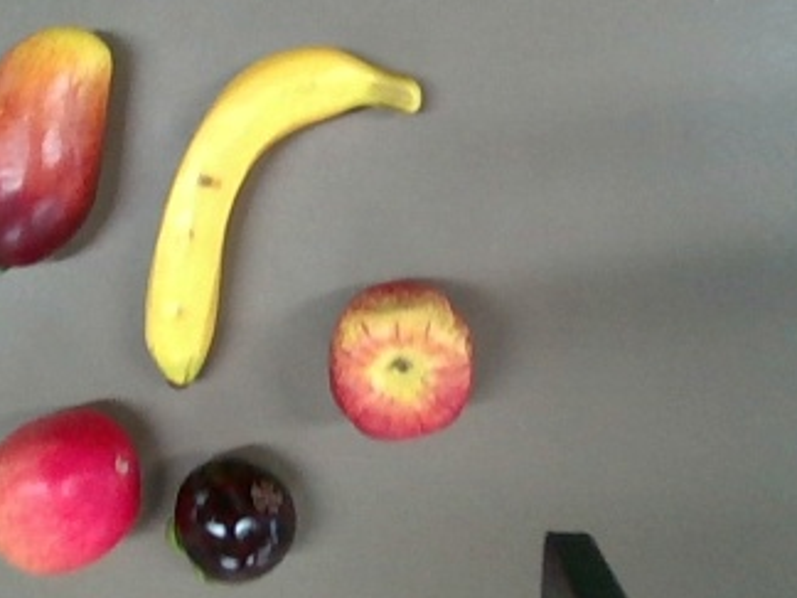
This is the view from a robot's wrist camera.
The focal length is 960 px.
Query: Pretend the robot grabs the red fruit at 57,498 and brings it to the apple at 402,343. Does the gripper carry it left or right in the frame? Return JSON.
Result: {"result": "right"}
Query: From the camera's view, does the apple sit to the right or to the left of the dark fruit at 232,522? Return JSON.
Result: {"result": "right"}
Query: Is the apple narrow enough to fit between fingers that open to 40mm? Return JSON.
Result: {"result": false}
Query: If the banana stays put, which way does the red fruit at 57,498 go to reach it, right or left? Return JSON.
Result: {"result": "right"}
Query: Does the dark fruit at 232,522 measure less than 100mm in width? Return JSON.
Result: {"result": true}
